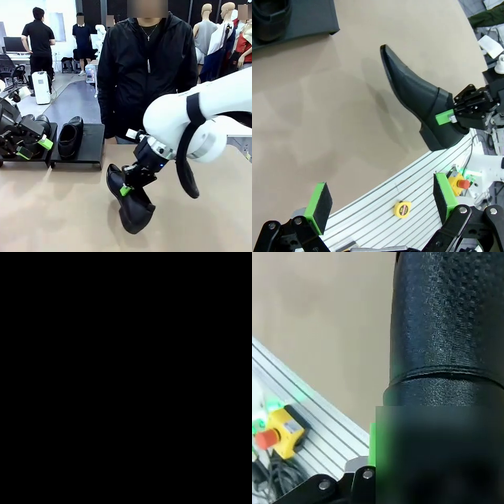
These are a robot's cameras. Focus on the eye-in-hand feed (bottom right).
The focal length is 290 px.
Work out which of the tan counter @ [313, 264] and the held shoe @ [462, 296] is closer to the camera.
The held shoe is in front.

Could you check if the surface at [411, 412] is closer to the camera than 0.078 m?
No

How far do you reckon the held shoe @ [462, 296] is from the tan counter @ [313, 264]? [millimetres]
I'd say 260 mm.

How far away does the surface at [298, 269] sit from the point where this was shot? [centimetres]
Maybe 34.5 cm.

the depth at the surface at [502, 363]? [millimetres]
Depth: 119 mm.

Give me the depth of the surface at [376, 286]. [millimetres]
About 291 mm.

